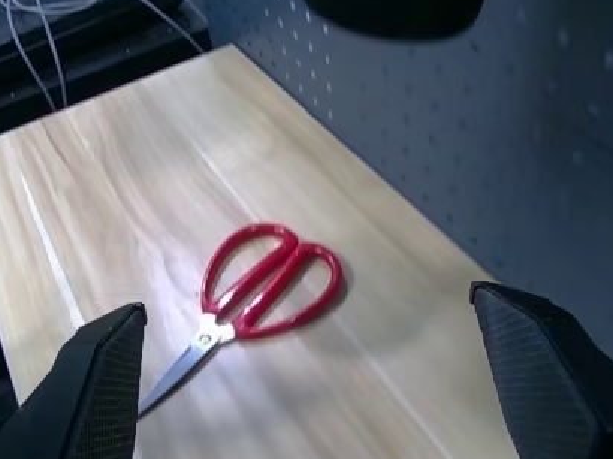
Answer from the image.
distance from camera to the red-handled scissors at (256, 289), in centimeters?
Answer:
35.8
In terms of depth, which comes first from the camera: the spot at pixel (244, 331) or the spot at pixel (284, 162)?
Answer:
spot at pixel (244, 331)
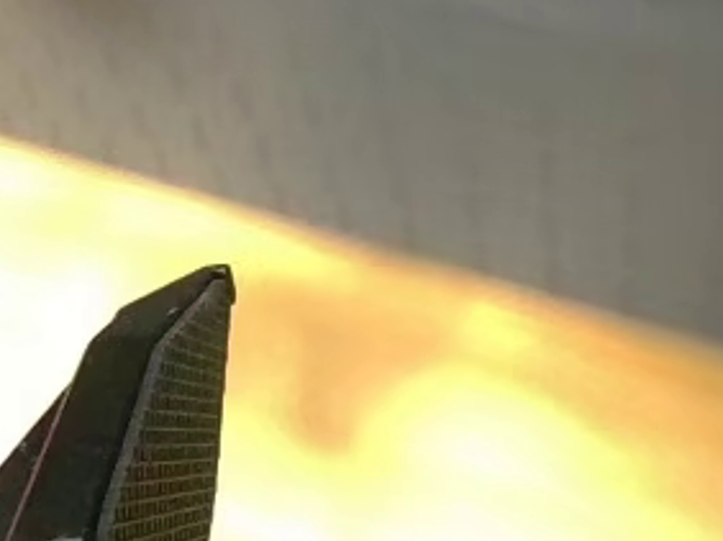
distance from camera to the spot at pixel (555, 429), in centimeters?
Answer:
29.2
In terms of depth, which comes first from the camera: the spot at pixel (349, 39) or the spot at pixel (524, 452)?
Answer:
spot at pixel (349, 39)
